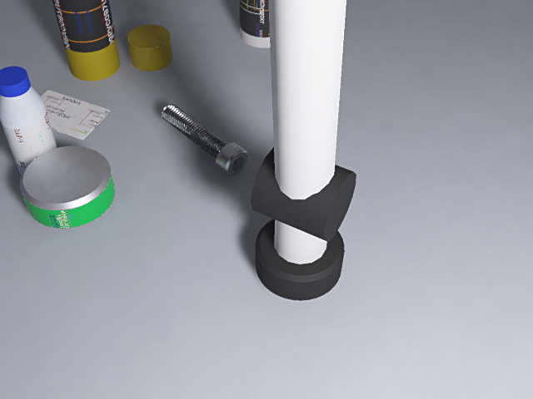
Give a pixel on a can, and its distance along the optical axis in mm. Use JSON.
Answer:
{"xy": [67, 187], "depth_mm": 622}

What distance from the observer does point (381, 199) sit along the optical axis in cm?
66.4

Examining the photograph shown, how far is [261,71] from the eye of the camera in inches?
31.63

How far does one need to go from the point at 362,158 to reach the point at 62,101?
0.344m

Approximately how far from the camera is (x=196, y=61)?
2.679ft

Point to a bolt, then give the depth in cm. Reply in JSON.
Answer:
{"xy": [207, 141], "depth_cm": 68.6}

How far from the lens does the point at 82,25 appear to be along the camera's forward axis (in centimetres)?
73.2

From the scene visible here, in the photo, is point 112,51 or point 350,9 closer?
point 112,51

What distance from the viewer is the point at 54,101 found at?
2.493 feet

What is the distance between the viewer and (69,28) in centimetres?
73.7

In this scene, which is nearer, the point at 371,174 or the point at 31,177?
the point at 31,177

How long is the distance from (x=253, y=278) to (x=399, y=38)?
0.418 m

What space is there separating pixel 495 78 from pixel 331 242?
1.173 feet

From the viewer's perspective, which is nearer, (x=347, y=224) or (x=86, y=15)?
(x=347, y=224)

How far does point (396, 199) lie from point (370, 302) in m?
0.129

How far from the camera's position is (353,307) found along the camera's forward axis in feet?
1.894

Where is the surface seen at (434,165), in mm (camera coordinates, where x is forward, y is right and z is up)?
(698, 175, 36)

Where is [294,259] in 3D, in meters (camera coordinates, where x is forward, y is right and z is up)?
(0.563, 0.023, -0.051)

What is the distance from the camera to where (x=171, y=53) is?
2.650ft
